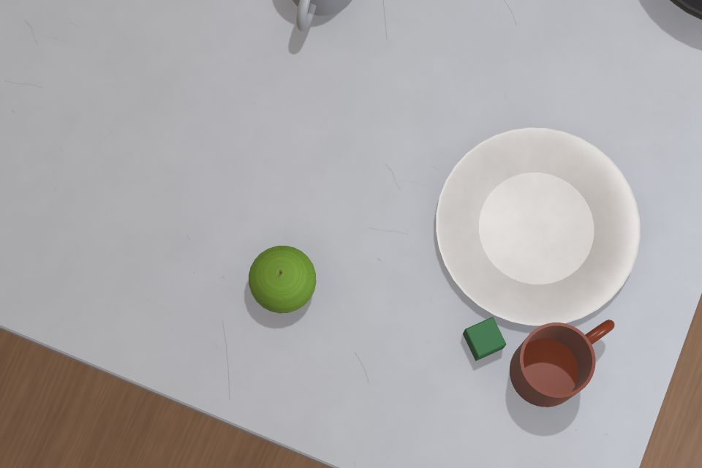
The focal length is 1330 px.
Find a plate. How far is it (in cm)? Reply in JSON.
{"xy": [537, 227], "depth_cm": 130.9}
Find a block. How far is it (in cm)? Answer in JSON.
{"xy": [484, 338], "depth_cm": 125.7}
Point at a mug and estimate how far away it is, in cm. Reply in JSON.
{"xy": [555, 363], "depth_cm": 127.8}
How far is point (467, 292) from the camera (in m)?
1.281
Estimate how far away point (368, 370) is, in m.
1.279
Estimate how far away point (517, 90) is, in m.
1.347
